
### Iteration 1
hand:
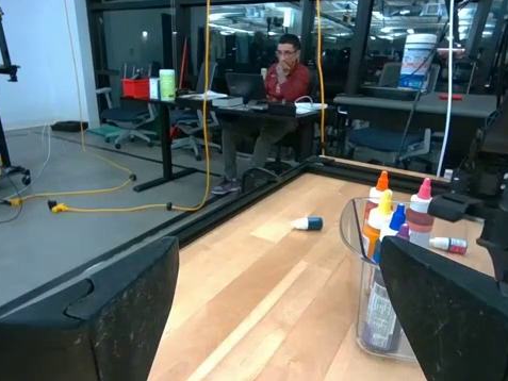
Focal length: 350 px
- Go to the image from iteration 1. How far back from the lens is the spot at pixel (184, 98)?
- Estimated at 2.4 m.
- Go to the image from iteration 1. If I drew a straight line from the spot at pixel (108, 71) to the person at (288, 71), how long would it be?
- Approximately 3.1 m.

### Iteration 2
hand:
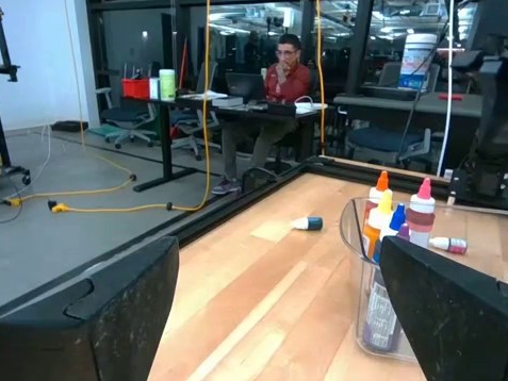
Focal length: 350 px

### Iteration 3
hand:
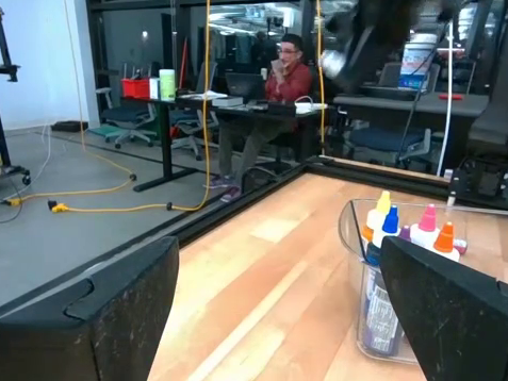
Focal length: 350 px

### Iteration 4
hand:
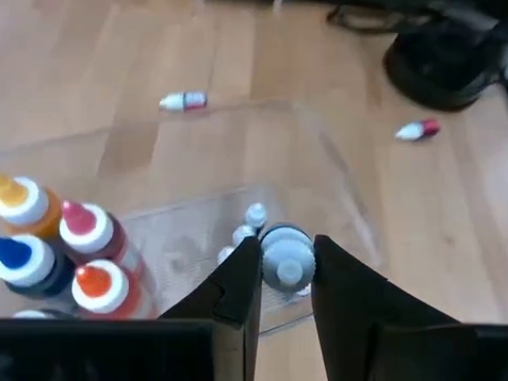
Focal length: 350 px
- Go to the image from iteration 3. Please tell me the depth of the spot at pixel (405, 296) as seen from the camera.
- I'd say 0.1 m.
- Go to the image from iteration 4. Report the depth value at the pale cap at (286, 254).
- Its depth is about 0.1 m.

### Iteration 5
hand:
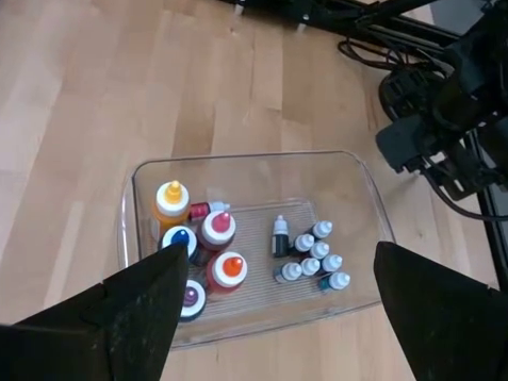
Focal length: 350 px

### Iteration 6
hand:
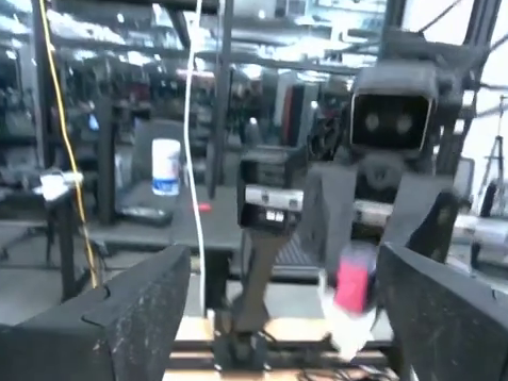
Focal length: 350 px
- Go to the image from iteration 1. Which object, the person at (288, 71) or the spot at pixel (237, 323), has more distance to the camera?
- It's the person at (288, 71).
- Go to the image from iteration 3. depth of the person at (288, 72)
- Somewhere near 2.5 m.
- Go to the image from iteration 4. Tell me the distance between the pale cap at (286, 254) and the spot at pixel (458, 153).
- 0.4 m or so.
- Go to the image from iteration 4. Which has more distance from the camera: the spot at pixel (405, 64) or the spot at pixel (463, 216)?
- Probably the spot at pixel (405, 64).
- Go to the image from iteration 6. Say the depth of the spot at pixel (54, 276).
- Somewhere near 2.5 m.
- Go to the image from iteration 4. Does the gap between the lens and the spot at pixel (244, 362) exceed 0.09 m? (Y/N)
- N
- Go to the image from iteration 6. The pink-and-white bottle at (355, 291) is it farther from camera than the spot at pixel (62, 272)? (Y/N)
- N
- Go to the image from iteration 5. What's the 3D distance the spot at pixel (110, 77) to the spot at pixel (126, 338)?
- I'd say 0.4 m.
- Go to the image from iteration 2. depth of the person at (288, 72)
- Maybe 2.5 m.
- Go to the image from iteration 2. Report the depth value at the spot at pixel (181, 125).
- It's 3.8 m away.
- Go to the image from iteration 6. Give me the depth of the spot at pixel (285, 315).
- Approximately 1.0 m.
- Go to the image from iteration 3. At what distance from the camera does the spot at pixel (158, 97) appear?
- Somewhere near 2.5 m.
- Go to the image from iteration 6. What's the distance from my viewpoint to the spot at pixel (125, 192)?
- 1.3 m or so.
